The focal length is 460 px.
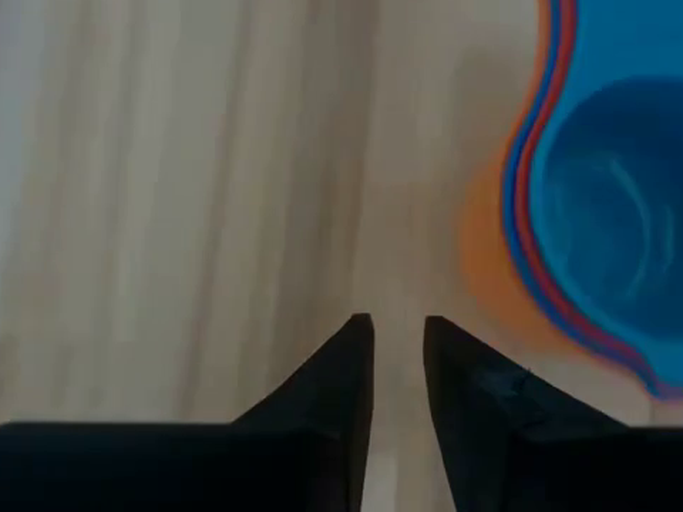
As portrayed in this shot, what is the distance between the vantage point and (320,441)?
3.8 centimetres

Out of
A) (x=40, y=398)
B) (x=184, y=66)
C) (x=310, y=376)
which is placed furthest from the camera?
(x=184, y=66)

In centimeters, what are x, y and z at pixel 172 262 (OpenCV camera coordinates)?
(-5.8, 0.2, 16.2)

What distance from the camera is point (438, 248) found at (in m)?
0.167

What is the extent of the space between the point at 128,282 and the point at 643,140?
167 millimetres

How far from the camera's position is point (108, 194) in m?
0.165

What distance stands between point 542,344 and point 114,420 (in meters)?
0.150

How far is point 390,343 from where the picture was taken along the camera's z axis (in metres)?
0.161

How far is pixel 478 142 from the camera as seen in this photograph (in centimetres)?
17.5

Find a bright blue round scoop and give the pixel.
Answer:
[649,243]

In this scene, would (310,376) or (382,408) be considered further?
(382,408)

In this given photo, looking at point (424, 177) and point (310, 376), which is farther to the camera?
point (424, 177)

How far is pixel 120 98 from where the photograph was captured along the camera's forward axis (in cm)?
17.0

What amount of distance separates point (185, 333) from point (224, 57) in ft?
0.336

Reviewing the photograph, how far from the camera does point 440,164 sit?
0.173 meters

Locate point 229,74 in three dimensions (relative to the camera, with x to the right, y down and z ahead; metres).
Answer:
(-0.041, -0.068, 0.174)

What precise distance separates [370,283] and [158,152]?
89 millimetres

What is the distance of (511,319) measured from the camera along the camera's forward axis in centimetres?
16.5
